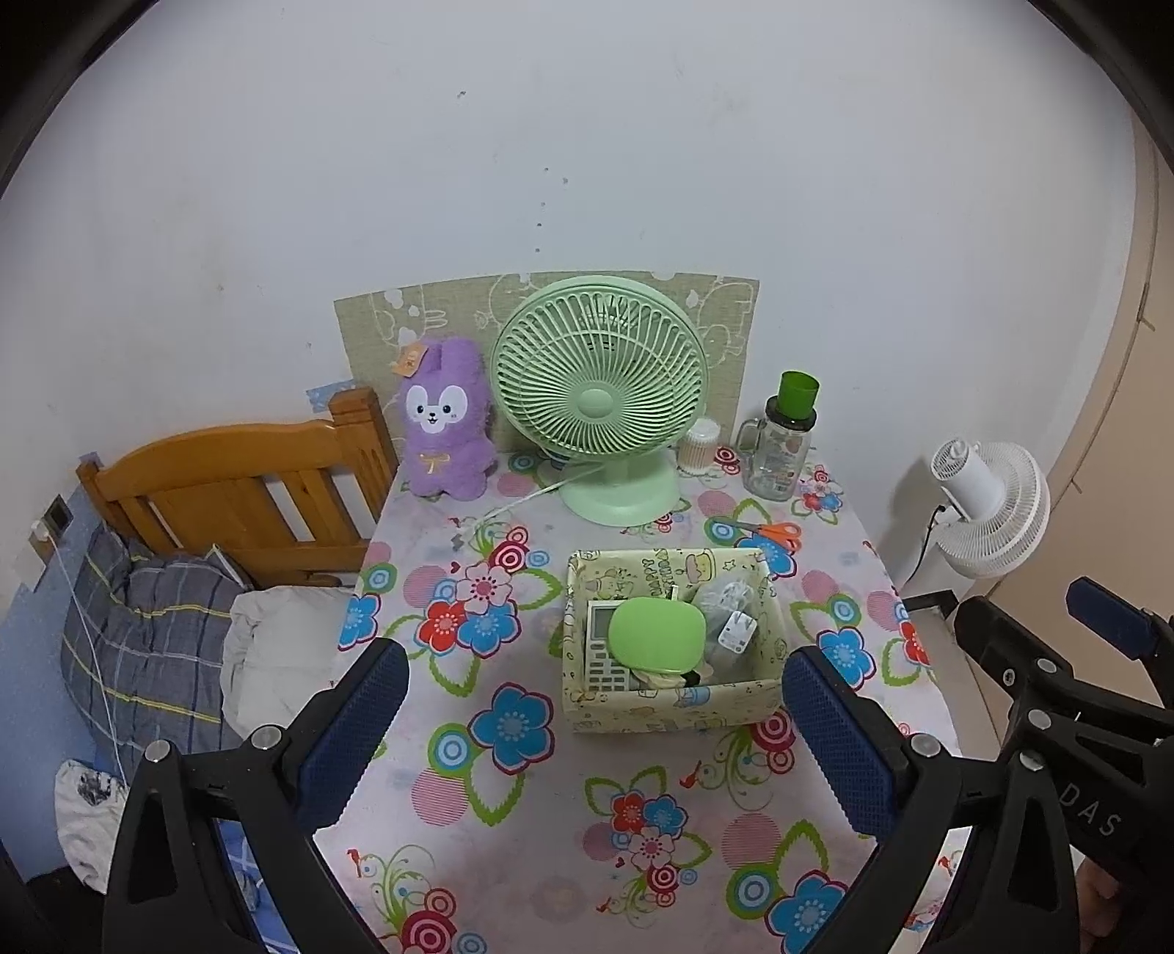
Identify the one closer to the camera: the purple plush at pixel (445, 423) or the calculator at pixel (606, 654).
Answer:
The calculator
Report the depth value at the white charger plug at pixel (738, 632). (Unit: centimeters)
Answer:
40.9 cm
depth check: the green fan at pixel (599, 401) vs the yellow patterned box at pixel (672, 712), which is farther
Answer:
The green fan
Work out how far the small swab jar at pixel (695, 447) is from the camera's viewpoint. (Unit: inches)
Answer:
25.2 in
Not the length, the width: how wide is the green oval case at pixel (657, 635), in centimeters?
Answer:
9.4 cm
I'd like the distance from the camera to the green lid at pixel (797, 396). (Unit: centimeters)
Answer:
51.8 cm
